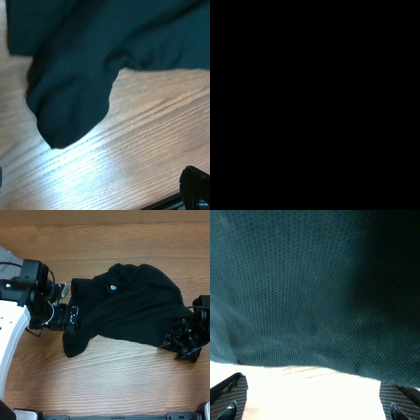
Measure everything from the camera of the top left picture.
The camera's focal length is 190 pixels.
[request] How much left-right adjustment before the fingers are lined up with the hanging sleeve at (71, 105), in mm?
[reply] Roughly 26mm left for the hanging sleeve at (71, 105).
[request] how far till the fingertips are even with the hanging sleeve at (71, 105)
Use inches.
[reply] About 5.7in.
